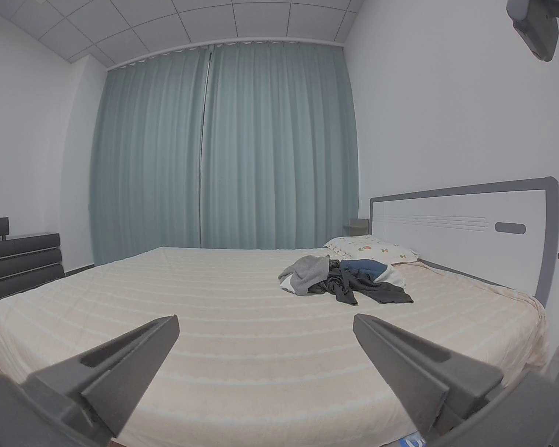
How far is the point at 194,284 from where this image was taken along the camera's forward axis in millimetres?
754

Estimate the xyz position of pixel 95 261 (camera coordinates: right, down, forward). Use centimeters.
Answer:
(-241.6, 50.5, 180.7)

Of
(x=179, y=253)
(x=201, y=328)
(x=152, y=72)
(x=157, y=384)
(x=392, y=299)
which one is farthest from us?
(x=152, y=72)

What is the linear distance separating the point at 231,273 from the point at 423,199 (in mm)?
1229

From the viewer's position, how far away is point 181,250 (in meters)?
1.480

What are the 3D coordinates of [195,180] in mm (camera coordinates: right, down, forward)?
(-871, -451, 1852)

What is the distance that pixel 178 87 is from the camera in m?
1.773

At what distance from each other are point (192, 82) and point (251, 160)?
49.01 inches

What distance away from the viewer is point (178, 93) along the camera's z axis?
1778 millimetres

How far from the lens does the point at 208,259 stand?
123.0 cm

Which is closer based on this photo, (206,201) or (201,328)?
(201,328)

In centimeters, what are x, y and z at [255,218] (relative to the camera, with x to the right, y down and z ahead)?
(-24.1, -5.3, 191.7)

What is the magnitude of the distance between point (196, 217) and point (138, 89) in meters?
1.902

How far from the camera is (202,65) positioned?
1.780 m

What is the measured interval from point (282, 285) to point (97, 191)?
258.5 cm

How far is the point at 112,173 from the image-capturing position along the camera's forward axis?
1.765m

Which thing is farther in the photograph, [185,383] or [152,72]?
[152,72]

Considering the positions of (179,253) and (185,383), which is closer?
(185,383)

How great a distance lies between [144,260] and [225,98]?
1.833m

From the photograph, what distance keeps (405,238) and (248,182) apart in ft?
4.838

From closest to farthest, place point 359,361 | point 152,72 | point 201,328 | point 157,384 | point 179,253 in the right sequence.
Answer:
point 157,384 → point 359,361 → point 201,328 → point 179,253 → point 152,72

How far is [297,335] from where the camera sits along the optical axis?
450 millimetres

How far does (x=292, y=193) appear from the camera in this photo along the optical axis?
6.340ft
